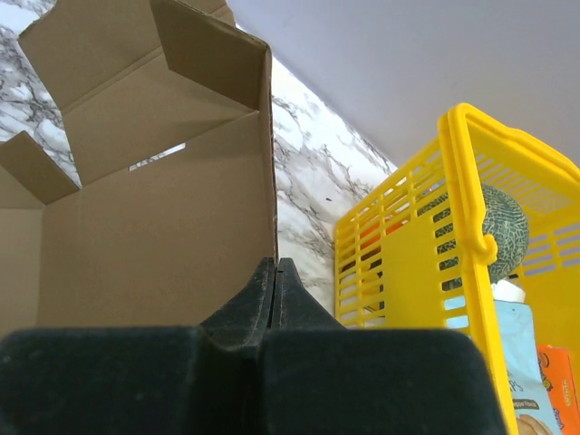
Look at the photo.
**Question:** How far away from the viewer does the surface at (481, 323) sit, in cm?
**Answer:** 25.4 centimetres.

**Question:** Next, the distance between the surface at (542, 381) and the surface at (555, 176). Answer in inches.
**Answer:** 9.7 inches.

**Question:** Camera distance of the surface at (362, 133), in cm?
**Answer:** 63.1 centimetres.

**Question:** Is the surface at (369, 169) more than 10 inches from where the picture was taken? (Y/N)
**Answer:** Y.

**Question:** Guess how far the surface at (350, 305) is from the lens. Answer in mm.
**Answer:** 429 millimetres.

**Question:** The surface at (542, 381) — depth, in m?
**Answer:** 0.423 metres.

